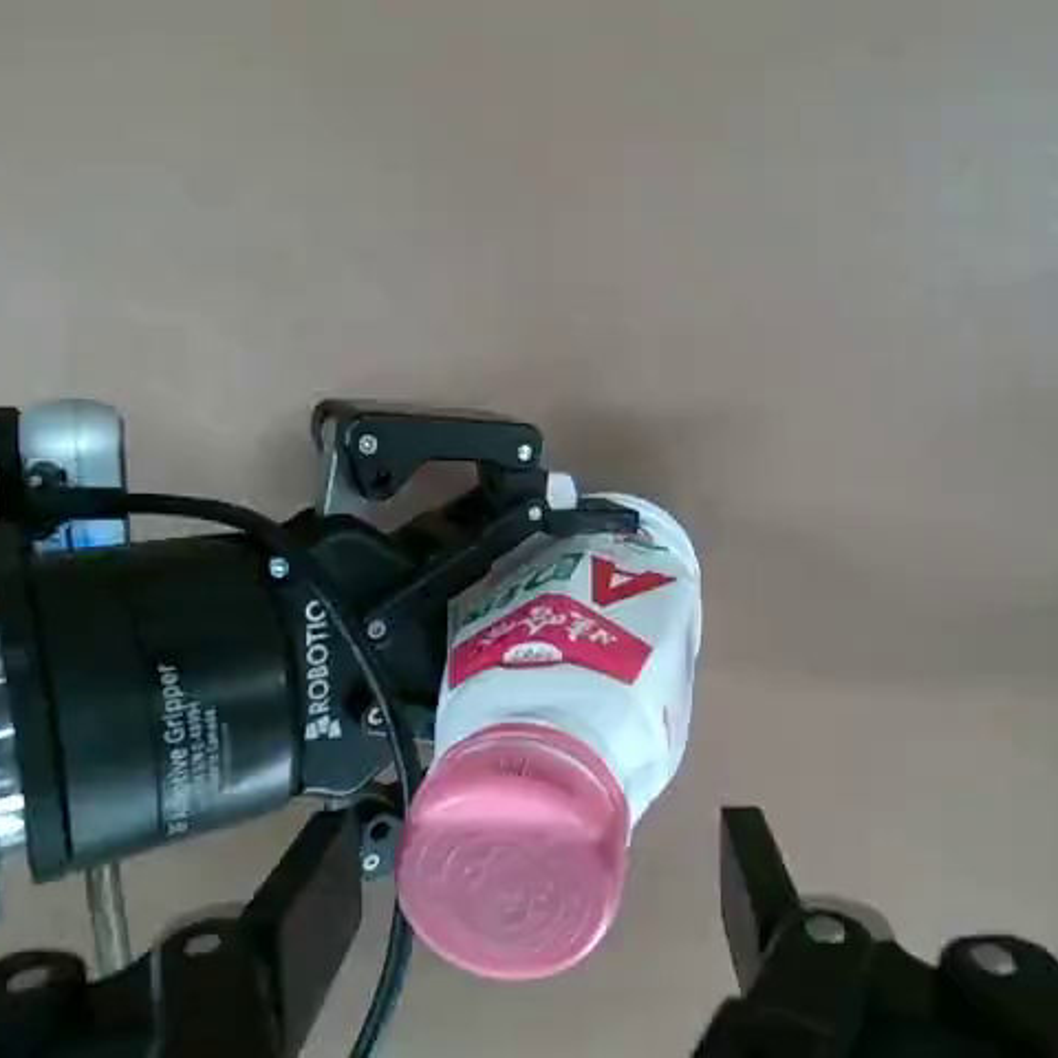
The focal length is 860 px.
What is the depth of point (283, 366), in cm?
33.5
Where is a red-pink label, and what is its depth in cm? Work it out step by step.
Position in the image: (552, 629)
Edge pixels: (465, 641), (632, 637)
Size in pixels = sqrt((632 - 465)^2 + (641 - 637)^2) = 167 px
Actual size: about 4.0 cm
Depth = focal length * actual size / size in pixels = 860 * 4.0 / 167 = 20.6 cm
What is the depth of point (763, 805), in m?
0.352
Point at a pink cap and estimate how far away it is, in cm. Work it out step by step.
Position in the image: (512, 858)
Edge pixels: (485, 974), (546, 728)
Size in pixels = sqrt((546 - 485)^2 + (974 - 728)^2) = 253 px
Actual size: about 4.4 cm
Depth = focal length * actual size / size in pixels = 860 * 4.4 / 253 = 15.0 cm
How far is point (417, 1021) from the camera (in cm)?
39.4
